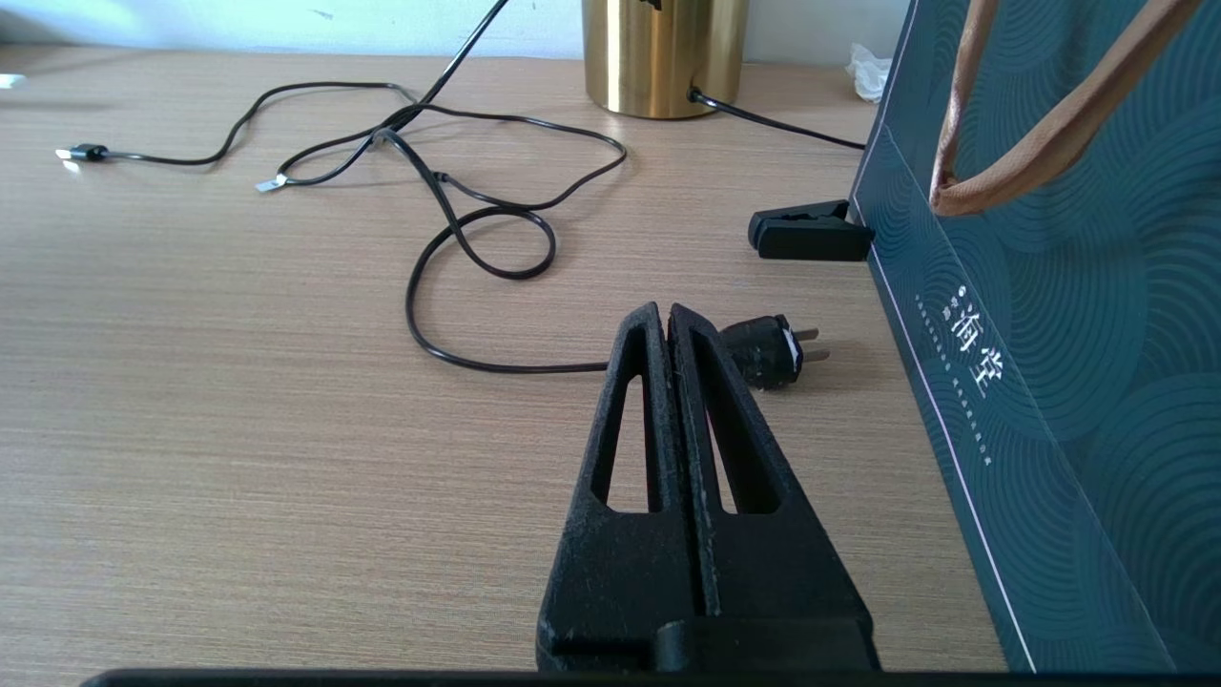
Question: Would you mind estimating how wide the black clip at (803,232) is?
Answer: 3.1 cm

Question: Between the black clip at (803,232) and the teal box, which is nearer the lens?
Answer: The teal box

Question: Length of the black clip at (803,232)?
Answer: 6.6 cm

